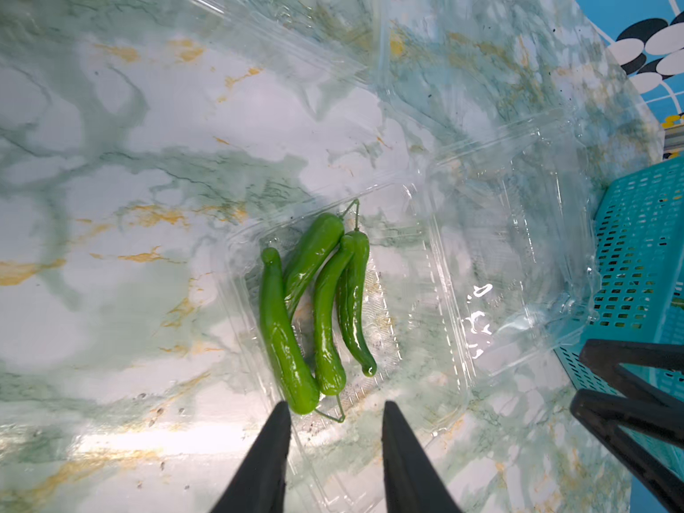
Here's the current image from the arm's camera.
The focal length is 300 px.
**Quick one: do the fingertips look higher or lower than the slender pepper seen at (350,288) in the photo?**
lower

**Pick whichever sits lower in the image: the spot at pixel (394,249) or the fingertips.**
the fingertips

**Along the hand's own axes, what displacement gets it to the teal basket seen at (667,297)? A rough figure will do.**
right 32 cm, down 8 cm and forward 17 cm

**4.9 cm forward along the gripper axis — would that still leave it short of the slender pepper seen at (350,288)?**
yes

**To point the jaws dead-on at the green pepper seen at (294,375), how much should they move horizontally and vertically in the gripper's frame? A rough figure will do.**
left 2 cm and down 6 cm

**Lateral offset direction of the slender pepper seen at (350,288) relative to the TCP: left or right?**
right

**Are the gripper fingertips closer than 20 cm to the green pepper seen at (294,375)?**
yes

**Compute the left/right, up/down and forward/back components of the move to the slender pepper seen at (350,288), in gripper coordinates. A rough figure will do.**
right 1 cm, down 3 cm and forward 11 cm

